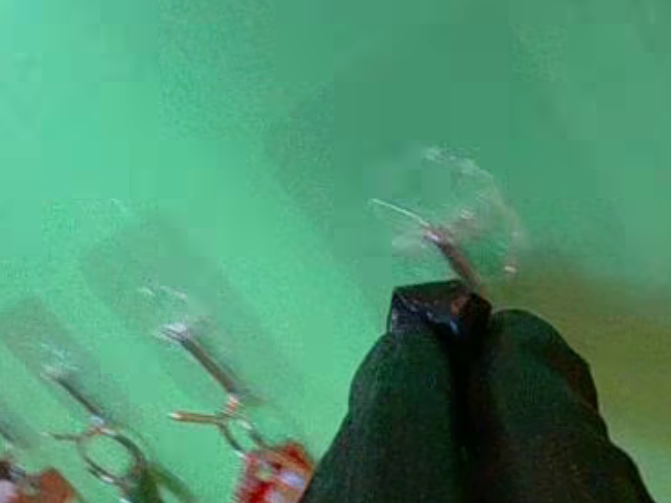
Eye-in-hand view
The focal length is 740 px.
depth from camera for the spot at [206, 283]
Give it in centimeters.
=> 15.8 cm
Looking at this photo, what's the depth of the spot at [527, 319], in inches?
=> 3.7 in
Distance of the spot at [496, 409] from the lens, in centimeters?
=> 7.8 cm
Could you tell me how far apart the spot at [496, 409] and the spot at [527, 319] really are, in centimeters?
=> 2.0 cm
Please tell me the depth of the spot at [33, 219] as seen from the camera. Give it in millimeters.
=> 188 mm
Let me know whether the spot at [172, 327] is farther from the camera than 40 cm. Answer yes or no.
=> no
